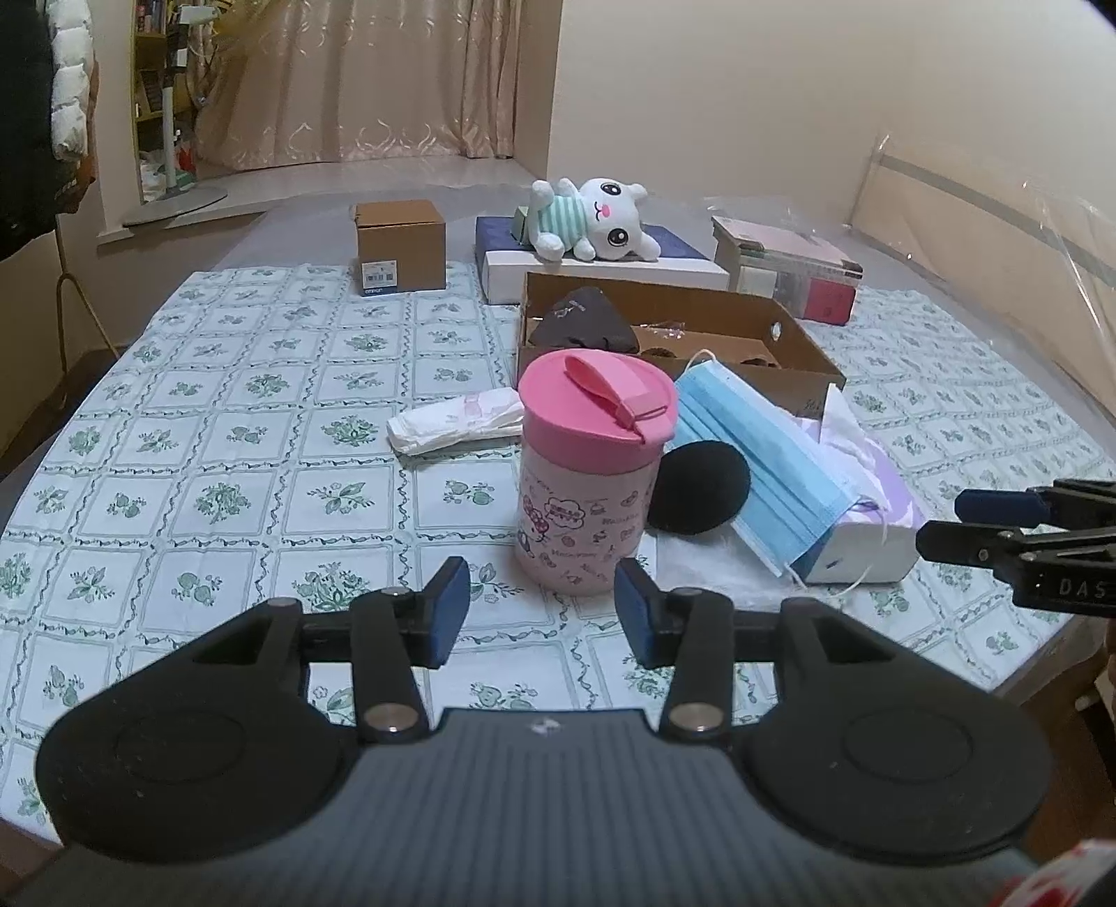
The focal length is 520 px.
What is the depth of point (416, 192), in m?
1.225
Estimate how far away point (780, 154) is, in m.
1.460
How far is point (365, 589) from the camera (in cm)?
31.6
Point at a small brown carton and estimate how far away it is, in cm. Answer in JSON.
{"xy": [401, 244], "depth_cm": 65.8}
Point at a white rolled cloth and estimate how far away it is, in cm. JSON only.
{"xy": [457, 425], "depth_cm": 42.6}
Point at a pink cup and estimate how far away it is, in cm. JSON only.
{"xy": [593, 481], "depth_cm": 27.8}
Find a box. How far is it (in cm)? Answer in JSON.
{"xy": [801, 352], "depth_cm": 56.4}
